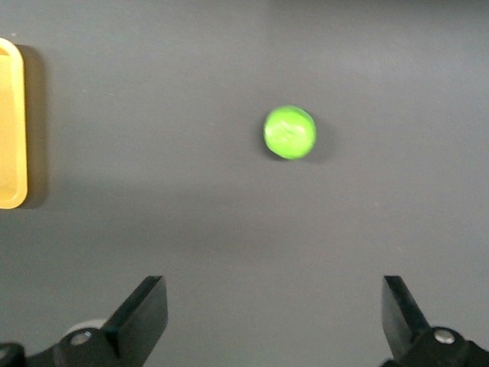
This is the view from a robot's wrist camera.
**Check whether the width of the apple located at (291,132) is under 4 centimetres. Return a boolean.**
False

